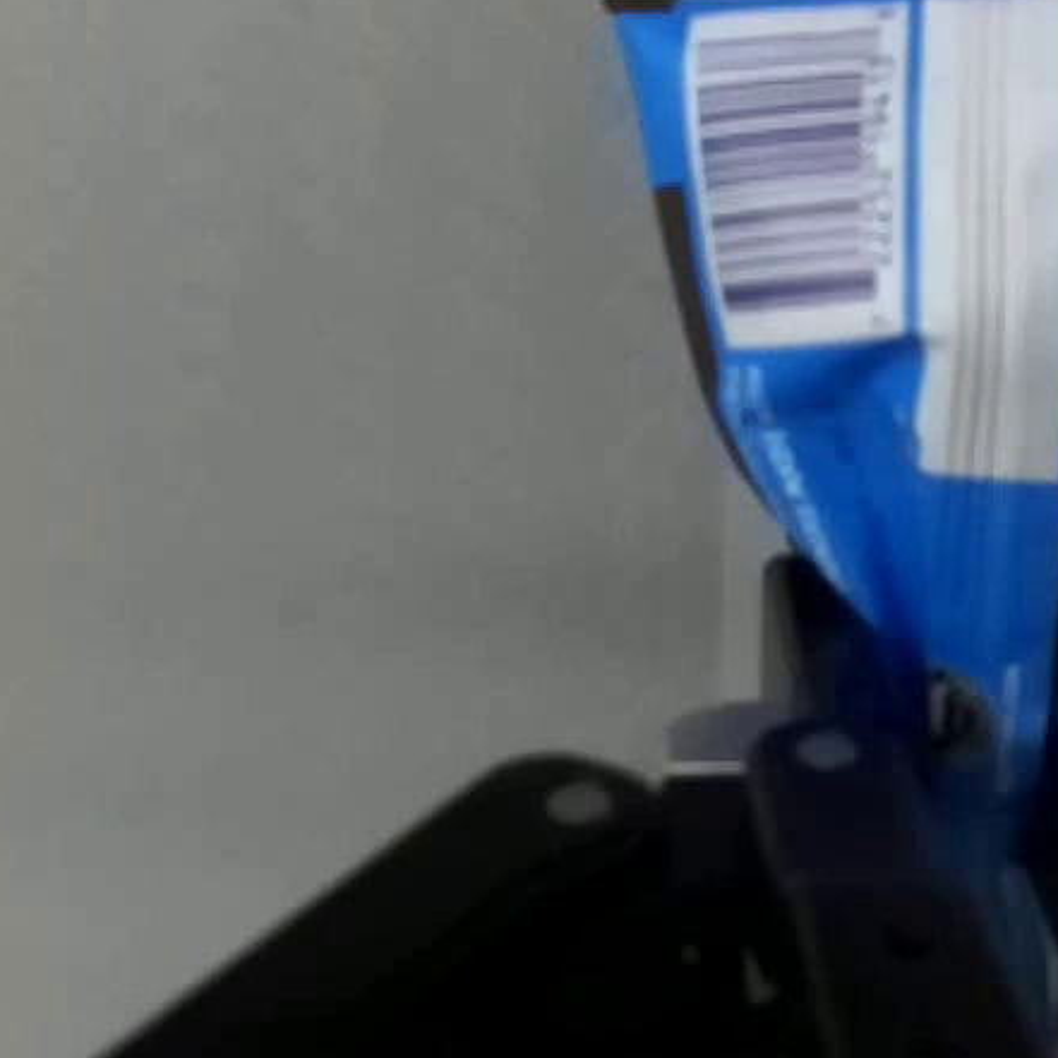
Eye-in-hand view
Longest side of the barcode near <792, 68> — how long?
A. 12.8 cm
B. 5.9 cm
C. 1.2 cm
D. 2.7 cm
D
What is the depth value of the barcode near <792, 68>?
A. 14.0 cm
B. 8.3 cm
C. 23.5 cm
A
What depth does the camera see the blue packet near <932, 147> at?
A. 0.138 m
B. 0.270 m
A
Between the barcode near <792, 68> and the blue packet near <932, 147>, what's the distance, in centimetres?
1.3 cm
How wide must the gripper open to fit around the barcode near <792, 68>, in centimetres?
1.7 cm
